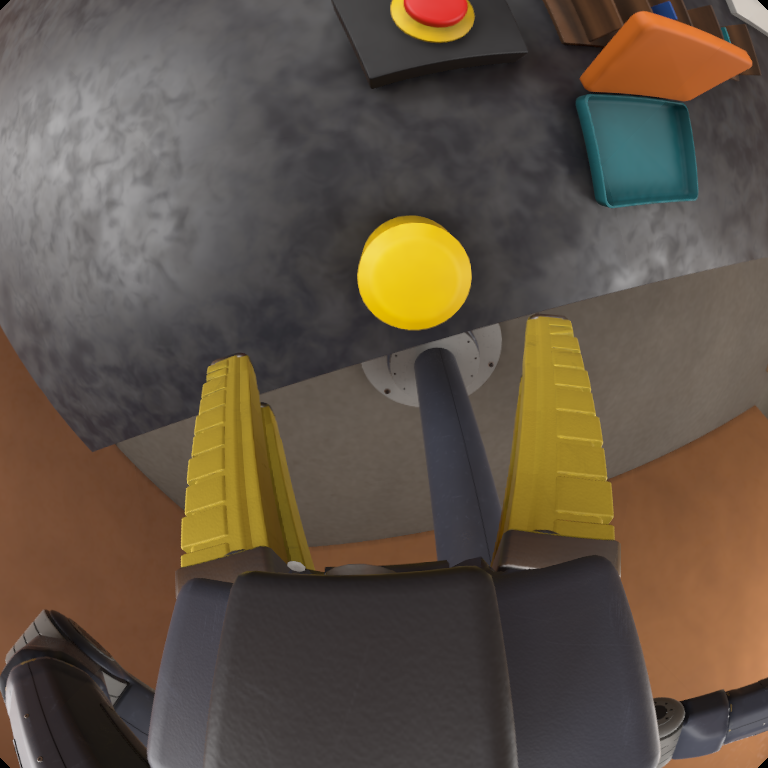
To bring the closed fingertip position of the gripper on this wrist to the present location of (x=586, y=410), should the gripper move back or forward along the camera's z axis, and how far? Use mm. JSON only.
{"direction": "back", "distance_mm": 70}

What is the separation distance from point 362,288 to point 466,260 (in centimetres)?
9.0

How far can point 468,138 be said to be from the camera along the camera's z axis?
0.743ft

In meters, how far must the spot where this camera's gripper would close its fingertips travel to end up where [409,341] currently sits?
0.21

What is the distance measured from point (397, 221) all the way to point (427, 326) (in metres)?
0.10

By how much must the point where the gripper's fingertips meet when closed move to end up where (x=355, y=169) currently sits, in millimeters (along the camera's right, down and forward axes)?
(-28, -188, 100)

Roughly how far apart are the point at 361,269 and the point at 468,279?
0.294ft

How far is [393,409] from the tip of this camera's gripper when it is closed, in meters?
1.27

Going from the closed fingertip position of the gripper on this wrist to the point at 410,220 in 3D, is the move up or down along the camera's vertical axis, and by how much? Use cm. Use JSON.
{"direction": "up", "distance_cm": 12.8}

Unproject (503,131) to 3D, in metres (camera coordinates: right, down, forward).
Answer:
(0.110, -0.232, 0.219)

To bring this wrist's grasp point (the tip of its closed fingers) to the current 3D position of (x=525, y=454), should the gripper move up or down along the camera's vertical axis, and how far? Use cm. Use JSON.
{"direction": "down", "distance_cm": 2.3}

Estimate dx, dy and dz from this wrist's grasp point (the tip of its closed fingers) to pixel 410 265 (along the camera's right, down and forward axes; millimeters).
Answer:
(18, -88, 96)

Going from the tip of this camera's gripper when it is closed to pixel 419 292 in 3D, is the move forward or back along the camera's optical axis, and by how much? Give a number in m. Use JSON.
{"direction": "forward", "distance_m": 0.110}

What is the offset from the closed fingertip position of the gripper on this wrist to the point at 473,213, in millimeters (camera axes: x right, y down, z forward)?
(83, -157, 124)

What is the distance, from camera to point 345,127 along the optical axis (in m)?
0.22

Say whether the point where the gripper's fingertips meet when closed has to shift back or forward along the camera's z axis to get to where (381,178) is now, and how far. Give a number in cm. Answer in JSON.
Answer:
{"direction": "forward", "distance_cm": 10.6}

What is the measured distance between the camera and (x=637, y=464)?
1.75m

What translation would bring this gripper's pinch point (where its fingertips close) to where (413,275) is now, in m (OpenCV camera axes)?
(0.021, -0.081, 0.101)

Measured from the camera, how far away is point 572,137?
213 mm

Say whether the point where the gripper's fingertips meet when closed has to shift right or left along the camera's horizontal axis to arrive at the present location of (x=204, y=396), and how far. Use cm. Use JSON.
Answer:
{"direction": "left", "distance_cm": 7.2}
